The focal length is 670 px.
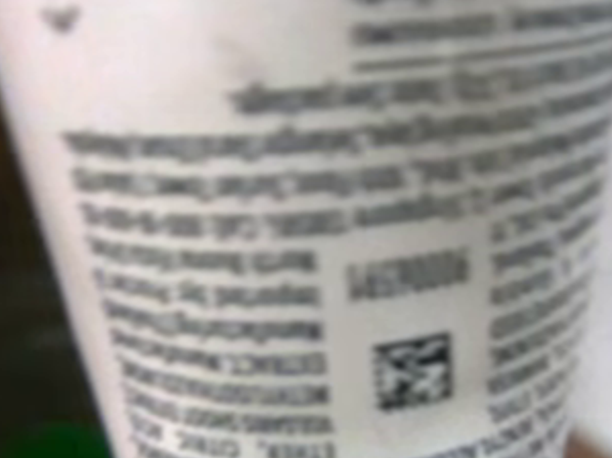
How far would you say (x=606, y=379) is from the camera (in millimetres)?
606

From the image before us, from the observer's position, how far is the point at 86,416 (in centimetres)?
47.8

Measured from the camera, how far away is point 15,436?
1.489ft

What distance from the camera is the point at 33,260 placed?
0.447 metres

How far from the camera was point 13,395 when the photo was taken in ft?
1.550

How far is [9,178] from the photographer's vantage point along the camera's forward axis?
390mm
